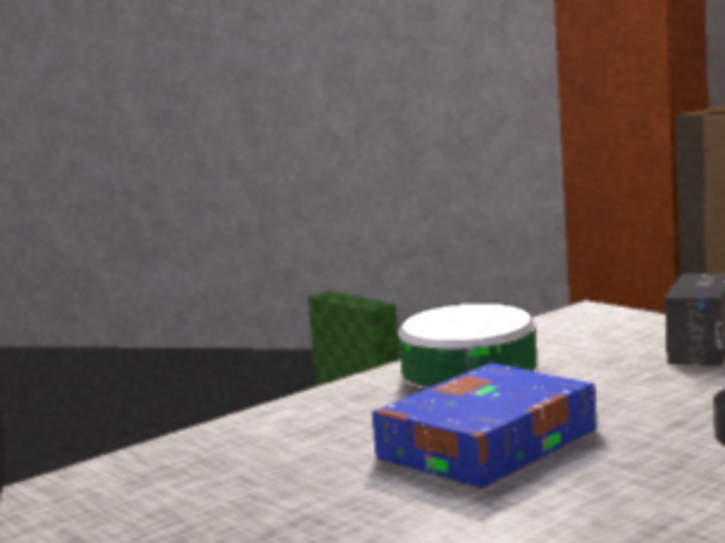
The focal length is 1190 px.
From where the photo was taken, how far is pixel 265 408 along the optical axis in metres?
0.714

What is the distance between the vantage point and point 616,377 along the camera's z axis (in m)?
0.707

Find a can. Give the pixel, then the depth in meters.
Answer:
(466, 344), 0.692 meters

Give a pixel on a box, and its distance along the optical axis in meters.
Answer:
(699, 320), 0.708 meters

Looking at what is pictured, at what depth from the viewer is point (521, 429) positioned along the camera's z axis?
57.8 cm

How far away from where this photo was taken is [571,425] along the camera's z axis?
23.88 inches

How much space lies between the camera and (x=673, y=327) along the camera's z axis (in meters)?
0.716
